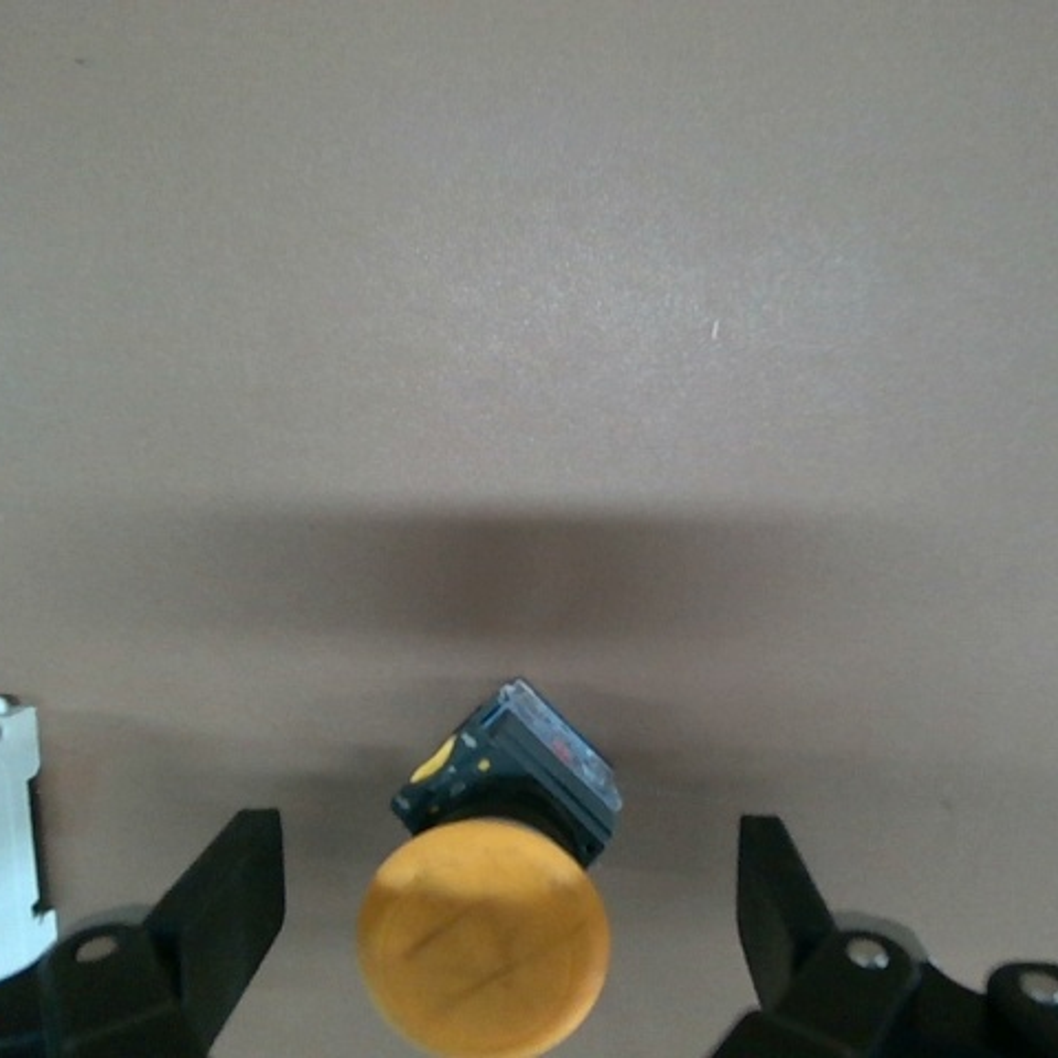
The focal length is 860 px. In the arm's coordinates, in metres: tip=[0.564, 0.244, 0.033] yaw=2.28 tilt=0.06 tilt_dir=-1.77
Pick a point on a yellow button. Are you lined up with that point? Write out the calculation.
Yellow button: at (486, 929)
Going straight down, the gripper lands at: (518, 842)
Offset right in the picture ≈ -0.002 m
Offset up in the picture ≈ 0.003 m
Picture right, in the arm's axes = (cos(yaw), sin(yaw)) = (cos(2.28), sin(2.28)) = (-0.651, 0.759)
Picture up, in the arm's axes = (-sin(yaw), cos(yaw)) = (-0.759, -0.651)
Move = offset right × picture right + offset up × picture up = -0.002 × (-0.651, 0.759) + 0.003 × (-0.759, -0.651) = (-0.001, -0.003) m
New position = tip + move = (0.564, 0.244) + (-0.001, -0.003) = (0.563, 0.241) m
Distance to move = √((-0.001)² + (-0.003)²) = 0.003 m
Lined up (within 0.02 m)? 0.003 < 0.02, so yes
